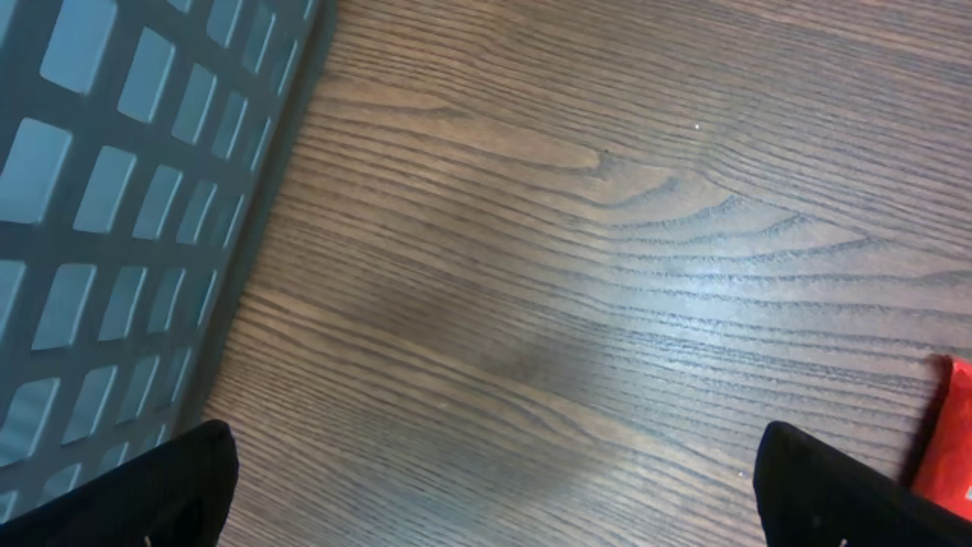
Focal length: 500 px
How far ahead of the fingertips, along the approach axis, is the crinkled orange plastic packet at (943, 480), in centimeters? -> 7.8
With respect to the gripper, is the crinkled orange plastic packet at (943, 480) located on the left or on the right? -> right
how far do I still have to push forward to be even with the grey basket at (157, 88)
Answer in centimeters. -> 8.5
How far left/right must the TCP travel to sit in line with the grey basket at (157, 88), in centimeters? -> left: 9.9
Quick one: in the hand's frame, is the crinkled orange plastic packet at (943, 480) up or down from the tool line, and how far, in centimeters? -> down: 9.8
